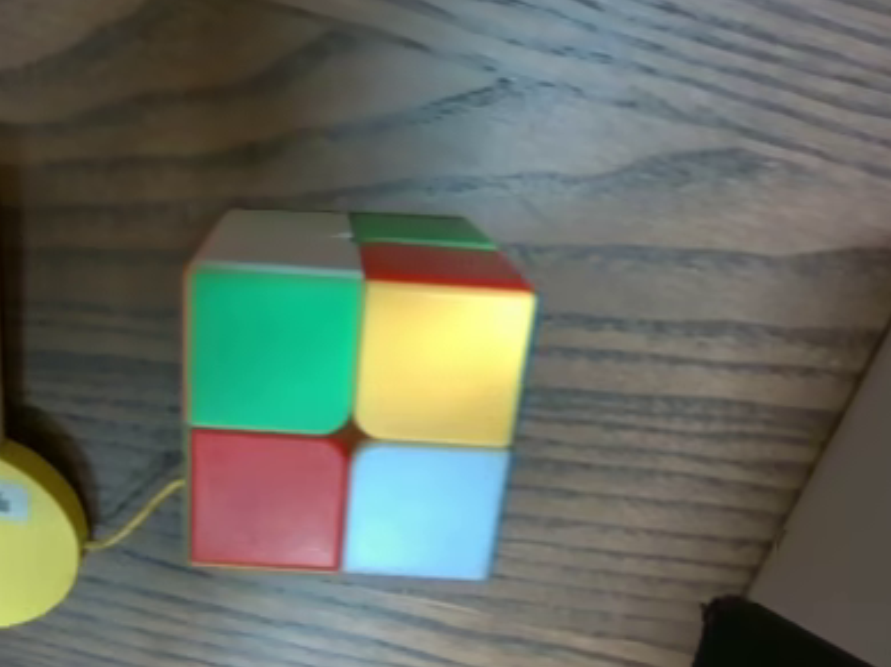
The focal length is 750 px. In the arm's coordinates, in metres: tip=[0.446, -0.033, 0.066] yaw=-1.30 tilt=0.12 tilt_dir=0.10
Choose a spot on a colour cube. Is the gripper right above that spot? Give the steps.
Colour cube: pixel (357, 394)
Spot straight below the gripper: (331, 531)
Offset right in the picture ~ 0.003 m
Offset up in the picture ~ 0.023 m
Picture right, in the arm's axes = (cos(yaw), sin(yaw)) = (cos(-1.30), sin(-1.30)) = (0.267, -0.964)
Picture up, in the arm's axes = (-sin(yaw), cos(yaw)) = (0.964, 0.267)
Move = offset right * picture right + offset up * picture up = 0.003 * (0.267, -0.964) + 0.023 * (0.964, 0.267) = (0.023, 0.003) m
Target = tip + move = (0.446, -0.033) + (0.023, 0.003) = (0.469, -0.030) m
Length of the move = sqrt(0.023**2 + 0.003**2) = 0.023 m
Lined up (within 0.02 m)? 0.023 >= 0.02, so no
